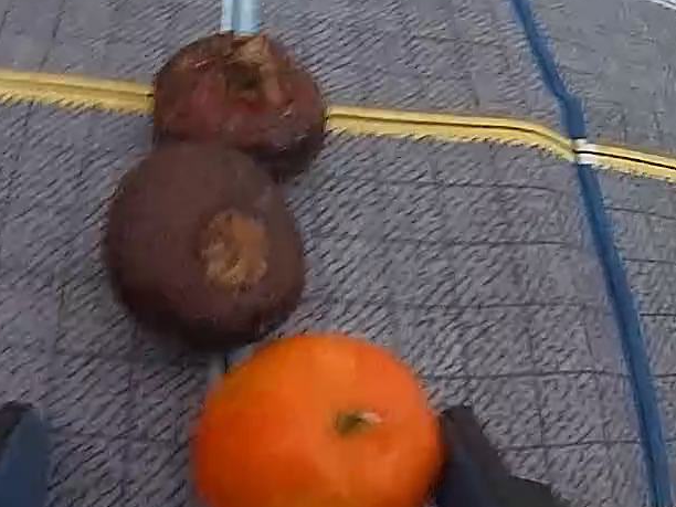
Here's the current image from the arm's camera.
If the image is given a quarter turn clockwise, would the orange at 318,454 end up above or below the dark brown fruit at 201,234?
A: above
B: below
B
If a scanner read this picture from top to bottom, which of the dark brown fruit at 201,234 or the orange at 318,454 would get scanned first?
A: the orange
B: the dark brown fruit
B
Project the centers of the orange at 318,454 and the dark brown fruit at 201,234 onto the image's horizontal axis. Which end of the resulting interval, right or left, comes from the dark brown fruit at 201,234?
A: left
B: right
A
